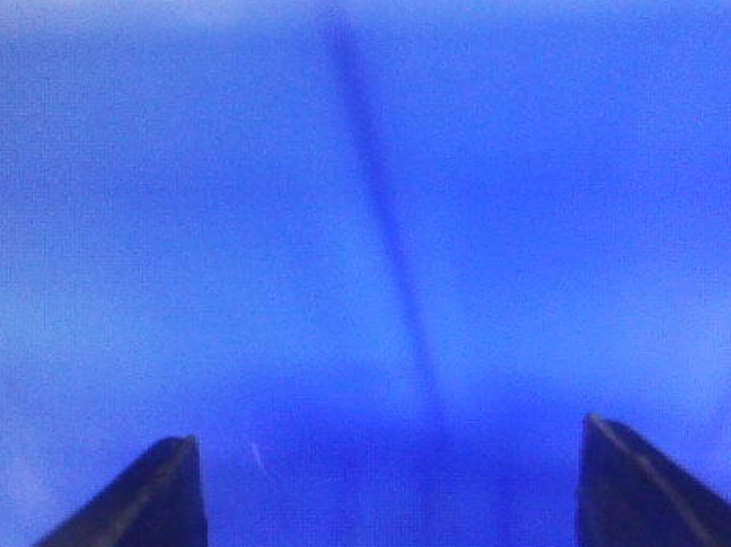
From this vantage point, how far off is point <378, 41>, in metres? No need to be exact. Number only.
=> 0.14
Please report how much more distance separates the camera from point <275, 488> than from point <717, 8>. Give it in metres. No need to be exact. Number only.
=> 0.10
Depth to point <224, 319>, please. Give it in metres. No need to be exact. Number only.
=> 0.18
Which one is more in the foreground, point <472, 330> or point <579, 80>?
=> point <579, 80>
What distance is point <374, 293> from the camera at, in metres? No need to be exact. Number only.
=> 0.16
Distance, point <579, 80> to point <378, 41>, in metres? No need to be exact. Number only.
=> 0.04
